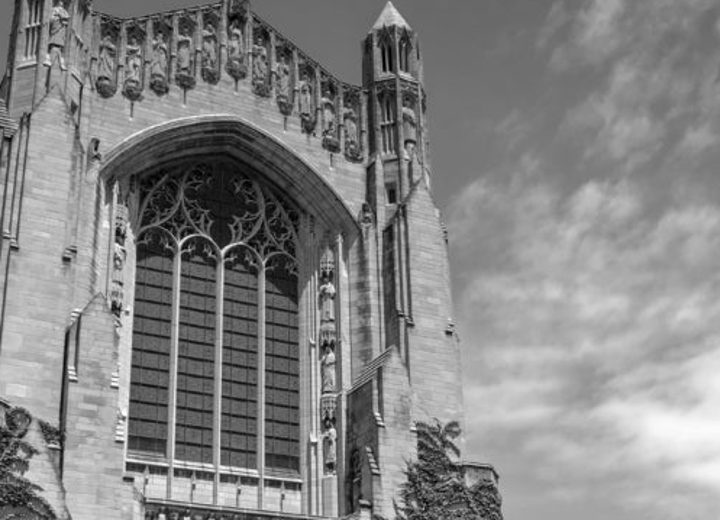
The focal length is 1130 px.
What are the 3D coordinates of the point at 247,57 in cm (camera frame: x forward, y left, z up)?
(3934, 389, 693)

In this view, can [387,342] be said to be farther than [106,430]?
Yes

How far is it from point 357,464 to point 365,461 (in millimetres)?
663

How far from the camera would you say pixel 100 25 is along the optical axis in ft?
122

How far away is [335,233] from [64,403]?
39.9ft

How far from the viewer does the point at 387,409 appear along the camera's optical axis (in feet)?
110

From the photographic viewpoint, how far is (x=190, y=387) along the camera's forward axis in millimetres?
34643

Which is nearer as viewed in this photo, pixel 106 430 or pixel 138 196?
pixel 106 430

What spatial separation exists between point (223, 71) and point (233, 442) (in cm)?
1265

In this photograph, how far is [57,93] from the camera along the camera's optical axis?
33.9 m

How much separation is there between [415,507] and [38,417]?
11133mm

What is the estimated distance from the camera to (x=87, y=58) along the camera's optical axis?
36.2 metres

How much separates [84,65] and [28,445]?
13.7 meters

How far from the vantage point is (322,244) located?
38.5 meters

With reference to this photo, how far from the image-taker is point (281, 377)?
119 ft

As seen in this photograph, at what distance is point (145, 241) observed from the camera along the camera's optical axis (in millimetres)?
36012

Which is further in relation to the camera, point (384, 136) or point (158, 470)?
point (384, 136)

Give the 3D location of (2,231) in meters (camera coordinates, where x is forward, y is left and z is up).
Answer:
(31.19, 9.89, 0.79)

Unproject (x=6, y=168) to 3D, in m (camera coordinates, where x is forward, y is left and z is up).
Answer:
(32.34, 10.08, 2.58)

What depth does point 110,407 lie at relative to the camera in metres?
30.0

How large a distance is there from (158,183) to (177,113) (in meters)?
2.33
